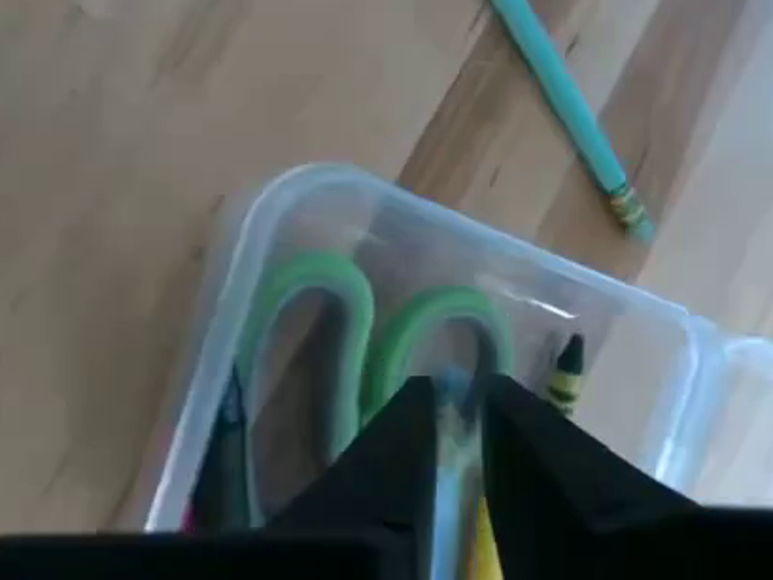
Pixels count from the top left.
1. Suppose an object were set at the exact midpoint of the yellow-green crayon at [569, 361] and the green-handled scissors at [373, 359]. Would it show up right of the yellow-green crayon at [569, 361] in the image? Return JSON.
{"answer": "no"}
2. If the green-handled scissors at [373, 359] is going to bump into the yellow-green crayon at [569, 361] by moving sideways, it has to move which way in the picture, right or left? Return JSON.
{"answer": "right"}
